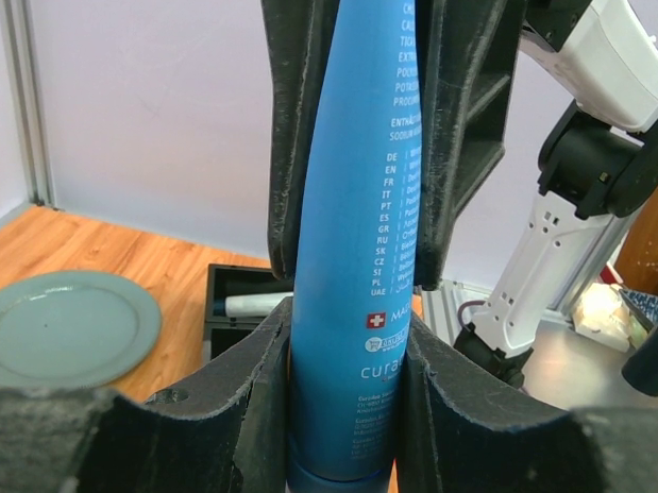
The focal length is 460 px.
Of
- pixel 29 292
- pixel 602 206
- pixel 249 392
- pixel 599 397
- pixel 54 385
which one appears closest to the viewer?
pixel 249 392

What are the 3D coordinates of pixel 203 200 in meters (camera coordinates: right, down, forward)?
(-0.230, -0.085, 0.857)

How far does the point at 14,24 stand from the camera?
0.706m

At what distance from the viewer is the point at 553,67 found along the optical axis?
1.021ft

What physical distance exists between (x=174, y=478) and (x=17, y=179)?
925 mm

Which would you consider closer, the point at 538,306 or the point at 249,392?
the point at 249,392

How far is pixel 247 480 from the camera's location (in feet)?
0.250

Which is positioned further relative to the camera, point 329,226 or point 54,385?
point 54,385

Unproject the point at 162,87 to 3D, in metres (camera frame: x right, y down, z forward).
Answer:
(-0.269, -0.257, 0.755)

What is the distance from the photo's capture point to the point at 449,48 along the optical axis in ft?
0.307

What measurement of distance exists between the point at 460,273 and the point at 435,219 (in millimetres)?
835

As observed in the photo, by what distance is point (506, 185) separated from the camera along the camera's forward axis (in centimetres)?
78.6

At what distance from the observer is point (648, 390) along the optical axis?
2.413 feet

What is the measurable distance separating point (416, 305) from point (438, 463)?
75.4 cm

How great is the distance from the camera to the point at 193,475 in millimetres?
54

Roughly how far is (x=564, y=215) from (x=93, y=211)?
0.816m

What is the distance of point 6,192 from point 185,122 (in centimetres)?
32.3

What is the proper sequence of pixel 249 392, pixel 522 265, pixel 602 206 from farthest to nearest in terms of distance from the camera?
pixel 522 265
pixel 602 206
pixel 249 392

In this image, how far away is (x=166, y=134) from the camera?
79.7 centimetres

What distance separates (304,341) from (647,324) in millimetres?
918

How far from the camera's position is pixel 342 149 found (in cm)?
8.2

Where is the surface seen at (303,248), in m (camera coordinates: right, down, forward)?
(-0.005, 0.000, 0.093)

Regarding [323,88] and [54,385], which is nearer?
[323,88]
